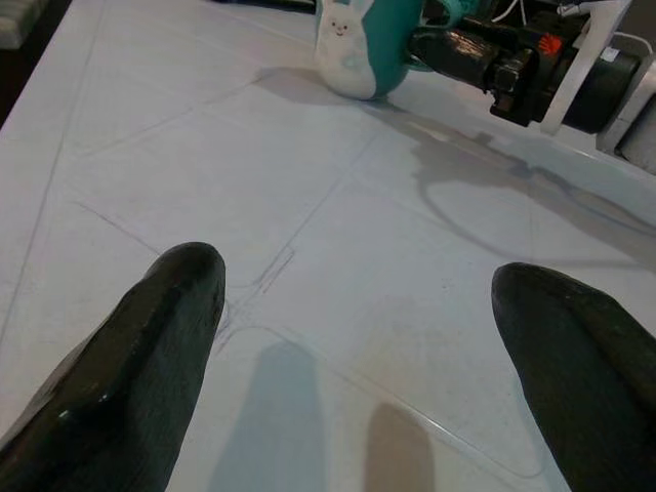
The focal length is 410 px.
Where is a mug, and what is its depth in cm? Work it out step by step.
Position in the image: (359, 51)
Edge pixels: (315, 49), (405, 49)
Size in pixels = 405 - 315 = 90 px
Physical size ≈ 6.4 cm
Depth = focal length · physical size / size in pixels = 410 · 6.4 / 90 = 29.2 cm
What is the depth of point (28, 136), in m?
0.189
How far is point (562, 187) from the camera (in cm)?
27.5
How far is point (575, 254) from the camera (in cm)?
21.4
